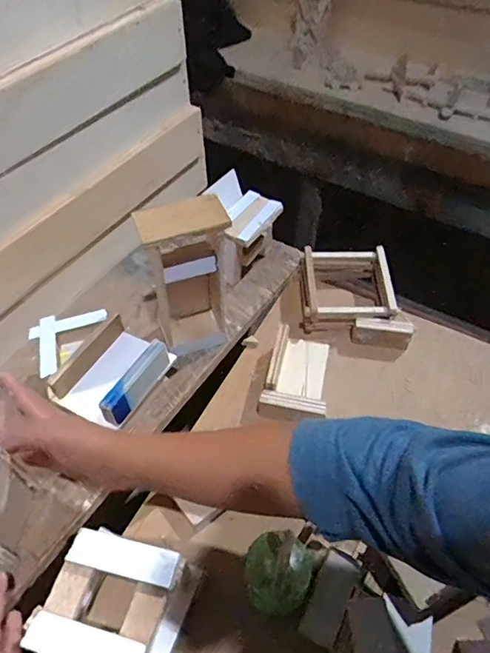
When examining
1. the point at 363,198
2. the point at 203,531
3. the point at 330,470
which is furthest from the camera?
the point at 363,198

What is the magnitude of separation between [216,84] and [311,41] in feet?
0.99

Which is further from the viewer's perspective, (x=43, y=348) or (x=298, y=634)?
(x=43, y=348)

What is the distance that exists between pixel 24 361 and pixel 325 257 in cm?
42.3

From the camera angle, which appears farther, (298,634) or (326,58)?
(326,58)

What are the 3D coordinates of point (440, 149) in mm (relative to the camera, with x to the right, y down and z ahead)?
(437, -397, 1098)

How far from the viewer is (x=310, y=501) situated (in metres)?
0.38

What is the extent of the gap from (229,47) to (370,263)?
1.11 metres

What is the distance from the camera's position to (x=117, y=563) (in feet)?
1.30

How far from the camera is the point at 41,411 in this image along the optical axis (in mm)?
439

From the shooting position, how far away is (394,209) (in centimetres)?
140.2

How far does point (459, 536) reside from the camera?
11.40 inches

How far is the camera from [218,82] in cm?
131.8

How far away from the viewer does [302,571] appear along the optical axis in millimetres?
445

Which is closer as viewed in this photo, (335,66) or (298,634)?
(298,634)

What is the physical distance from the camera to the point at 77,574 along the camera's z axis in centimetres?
40.1

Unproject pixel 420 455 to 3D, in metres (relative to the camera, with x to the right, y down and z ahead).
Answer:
(0.118, 0.087, 0.330)

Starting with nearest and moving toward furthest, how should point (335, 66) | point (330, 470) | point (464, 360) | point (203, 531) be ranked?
point (330, 470) → point (203, 531) → point (464, 360) → point (335, 66)

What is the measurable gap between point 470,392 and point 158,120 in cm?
53.8

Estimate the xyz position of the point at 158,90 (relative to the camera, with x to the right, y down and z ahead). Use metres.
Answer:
(-0.114, -0.311, 0.646)

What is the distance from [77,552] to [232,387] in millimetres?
244

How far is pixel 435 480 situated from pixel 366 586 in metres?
0.19

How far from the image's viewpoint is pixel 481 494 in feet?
0.94
